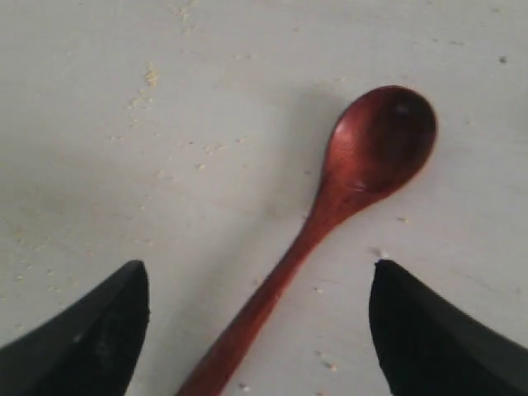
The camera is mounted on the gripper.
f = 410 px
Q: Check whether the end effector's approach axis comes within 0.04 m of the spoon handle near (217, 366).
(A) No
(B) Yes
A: (A)
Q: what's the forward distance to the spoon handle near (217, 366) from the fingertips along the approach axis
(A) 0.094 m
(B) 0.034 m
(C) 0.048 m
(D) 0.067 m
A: (B)
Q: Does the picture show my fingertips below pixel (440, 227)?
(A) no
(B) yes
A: (B)
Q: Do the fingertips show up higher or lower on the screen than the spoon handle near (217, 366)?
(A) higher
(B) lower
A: (A)
